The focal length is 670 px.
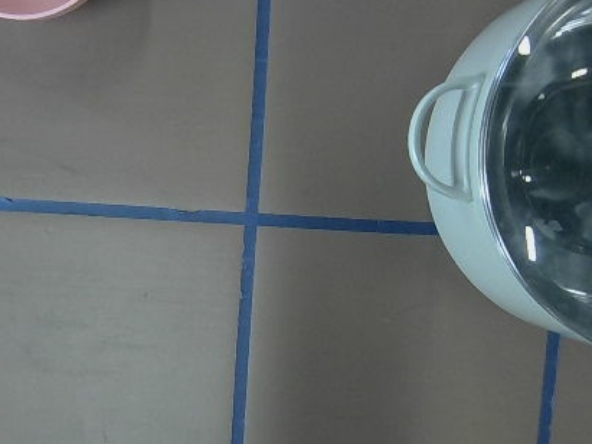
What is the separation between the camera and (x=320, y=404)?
1.728 feet

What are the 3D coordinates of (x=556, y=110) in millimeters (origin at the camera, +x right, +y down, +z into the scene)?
(179, -77, 476)

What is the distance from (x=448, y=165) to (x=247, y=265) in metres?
0.18

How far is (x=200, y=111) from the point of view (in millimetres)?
510

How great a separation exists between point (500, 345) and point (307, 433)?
166mm

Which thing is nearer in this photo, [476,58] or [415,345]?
[476,58]

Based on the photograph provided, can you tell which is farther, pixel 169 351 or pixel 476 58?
pixel 169 351

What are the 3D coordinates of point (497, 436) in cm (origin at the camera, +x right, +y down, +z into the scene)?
(15.8, 16.8, 53.5)

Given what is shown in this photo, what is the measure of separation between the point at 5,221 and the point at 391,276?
0.30m

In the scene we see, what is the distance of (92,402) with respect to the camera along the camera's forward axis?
1.695ft

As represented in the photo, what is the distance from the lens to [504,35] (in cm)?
40.7

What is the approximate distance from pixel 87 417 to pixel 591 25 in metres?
0.46

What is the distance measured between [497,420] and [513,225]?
0.21 meters

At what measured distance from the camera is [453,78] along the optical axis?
439 millimetres

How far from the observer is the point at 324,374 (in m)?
0.53

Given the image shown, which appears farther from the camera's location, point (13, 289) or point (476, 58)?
point (13, 289)

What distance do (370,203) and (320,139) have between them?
0.208ft

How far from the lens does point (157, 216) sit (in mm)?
512

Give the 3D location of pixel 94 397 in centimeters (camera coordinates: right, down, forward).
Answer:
(-16.0, 13.9, 51.7)

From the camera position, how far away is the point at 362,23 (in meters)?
0.51

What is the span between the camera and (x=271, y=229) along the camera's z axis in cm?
51.8
